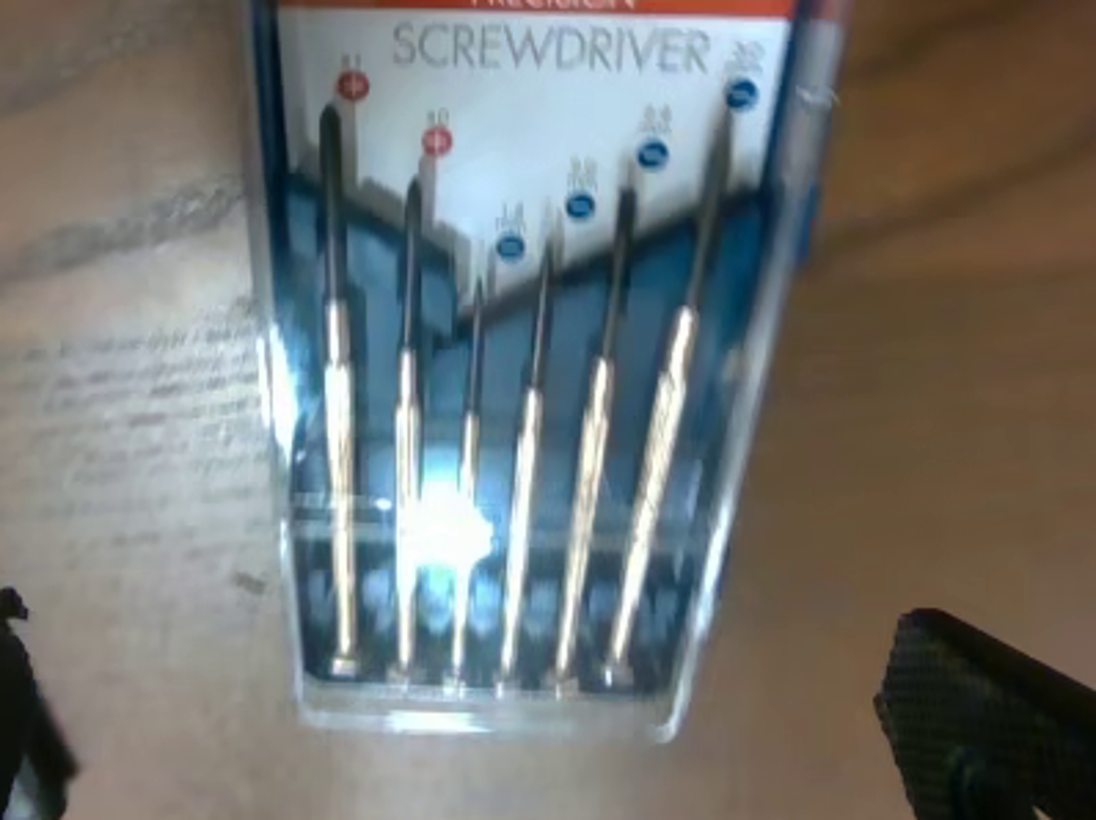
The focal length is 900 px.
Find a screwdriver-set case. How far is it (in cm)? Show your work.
Position in the image: (546, 97)
Edge pixels: (266, 326), (772, 341)
Apparent size = sqrt((772 - 266)^2 + (341 - 326)^2) = 506 px
Actual size: about 7.2 cm
Distance from the camera = focal length * actual size / apparent size = 900 * 7.2 / 506 = 12.8 cm
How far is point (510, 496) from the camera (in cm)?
14.5
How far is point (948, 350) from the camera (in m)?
0.138
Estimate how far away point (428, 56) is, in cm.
11.5
